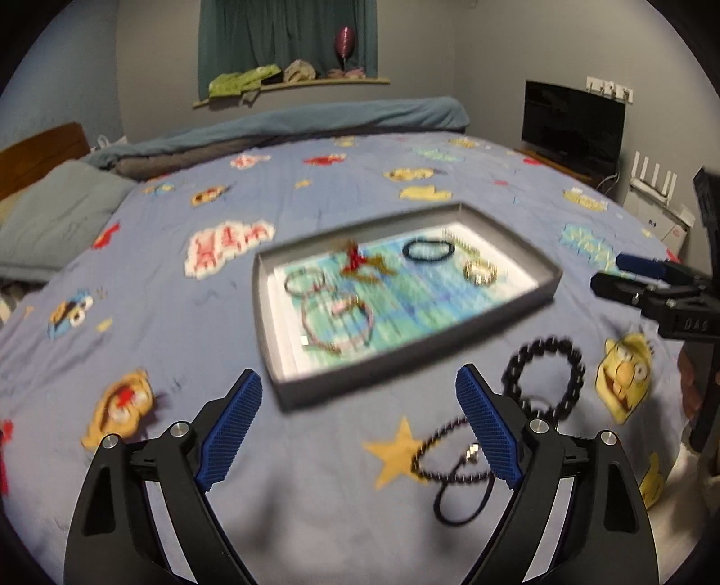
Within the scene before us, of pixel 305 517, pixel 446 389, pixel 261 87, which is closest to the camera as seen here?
pixel 305 517

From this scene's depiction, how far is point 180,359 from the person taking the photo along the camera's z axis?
0.750ft

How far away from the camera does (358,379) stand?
0.639ft

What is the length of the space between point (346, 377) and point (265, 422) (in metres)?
0.071

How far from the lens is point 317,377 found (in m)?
0.177

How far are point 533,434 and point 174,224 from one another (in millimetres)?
629

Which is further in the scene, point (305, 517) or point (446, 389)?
point (446, 389)

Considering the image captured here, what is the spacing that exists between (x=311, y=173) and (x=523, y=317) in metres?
0.597

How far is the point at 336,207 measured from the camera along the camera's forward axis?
0.459m

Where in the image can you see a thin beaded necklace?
[450, 468]

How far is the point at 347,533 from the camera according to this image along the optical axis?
0.407 ft

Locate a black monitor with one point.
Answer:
[572,126]

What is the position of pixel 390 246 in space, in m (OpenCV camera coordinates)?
(0.039, -0.065, 0.347)

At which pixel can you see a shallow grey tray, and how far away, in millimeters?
(405, 355), 197 millimeters

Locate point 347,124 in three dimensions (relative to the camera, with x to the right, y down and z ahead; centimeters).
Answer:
(-5.3, -74.1, 102.0)

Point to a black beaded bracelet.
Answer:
[545, 373]

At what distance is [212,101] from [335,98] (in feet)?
3.270

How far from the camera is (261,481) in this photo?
146 millimetres

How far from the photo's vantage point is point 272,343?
229 mm

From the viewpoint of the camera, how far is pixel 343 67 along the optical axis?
2035mm

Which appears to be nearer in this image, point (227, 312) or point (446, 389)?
point (446, 389)
